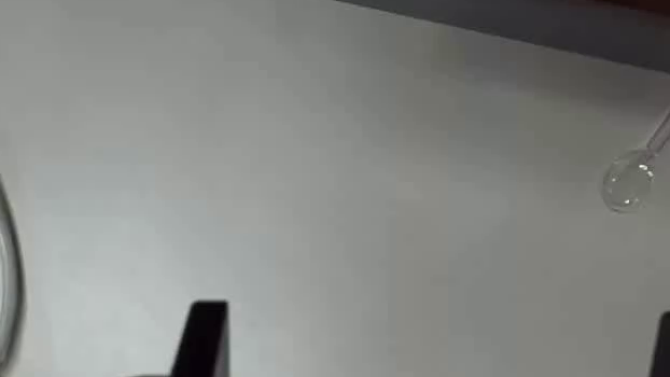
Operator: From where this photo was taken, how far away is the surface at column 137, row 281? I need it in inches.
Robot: 19.3 inches
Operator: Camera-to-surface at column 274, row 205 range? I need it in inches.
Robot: 19.3 inches
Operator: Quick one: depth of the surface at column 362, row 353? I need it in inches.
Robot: 19.5 inches
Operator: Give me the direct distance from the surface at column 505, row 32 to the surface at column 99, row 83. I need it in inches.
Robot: 9.8 inches
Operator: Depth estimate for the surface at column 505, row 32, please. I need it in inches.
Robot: 19.4 inches
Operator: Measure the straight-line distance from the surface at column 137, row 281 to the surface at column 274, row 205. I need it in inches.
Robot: 3.9 inches
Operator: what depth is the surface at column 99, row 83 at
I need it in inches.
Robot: 19.1 inches
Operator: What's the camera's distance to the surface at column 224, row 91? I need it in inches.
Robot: 19.2 inches
